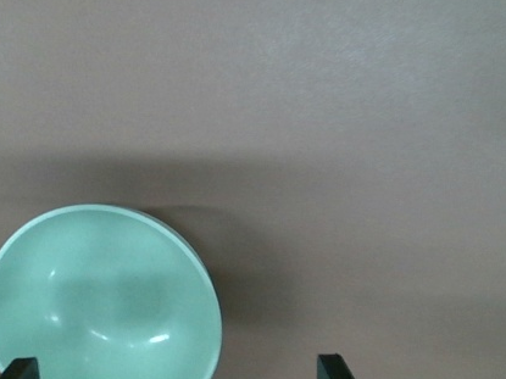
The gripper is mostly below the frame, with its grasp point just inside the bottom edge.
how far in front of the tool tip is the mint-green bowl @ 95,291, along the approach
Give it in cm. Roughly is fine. 14
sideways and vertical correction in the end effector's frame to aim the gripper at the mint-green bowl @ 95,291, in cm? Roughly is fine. left by 6, down by 2
